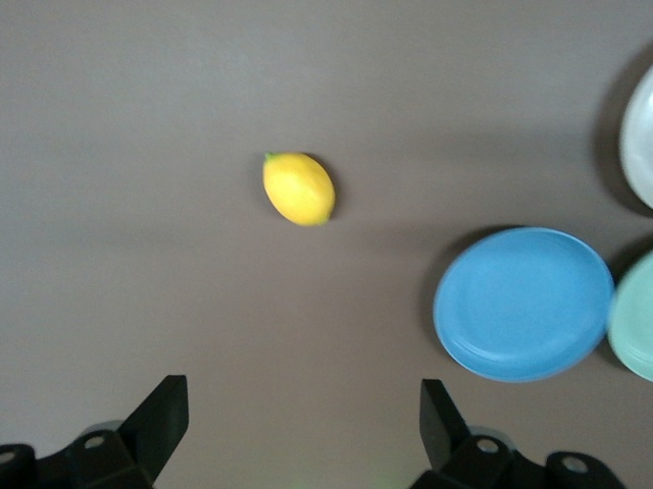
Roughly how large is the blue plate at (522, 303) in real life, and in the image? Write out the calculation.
Physical span ≈ 19.8 cm
Edge pixels: (439, 286), (606, 322)
Span in pixels = sqrt((606 - 439)^2 + (322 - 286)^2) = 171 px
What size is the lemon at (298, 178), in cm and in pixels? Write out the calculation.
Physical span ≈ 7.4 cm
Edge pixels: (298, 153), (298, 224)
Span in pixels = 224 - 153 = 71 px
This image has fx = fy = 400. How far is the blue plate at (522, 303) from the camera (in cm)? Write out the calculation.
Depth = focal length * physical span / span in pixels = 400 * 19.8 / 171 = 46.3 cm
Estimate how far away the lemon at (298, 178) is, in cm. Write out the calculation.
Depth = focal length * physical span / span in pixels = 400 * 7.4 / 71 = 41.7 cm
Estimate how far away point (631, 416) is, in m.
0.51
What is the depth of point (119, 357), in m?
0.55
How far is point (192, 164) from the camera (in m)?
0.46
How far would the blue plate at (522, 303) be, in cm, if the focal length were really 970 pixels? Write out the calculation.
Depth = focal length * physical span / span in pixels = 970 * 19.8 / 171 = 112.3 cm
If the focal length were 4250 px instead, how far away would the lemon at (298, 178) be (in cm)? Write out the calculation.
Depth = focal length * physical span / span in pixels = 4250 * 7.4 / 71 = 443.0 cm
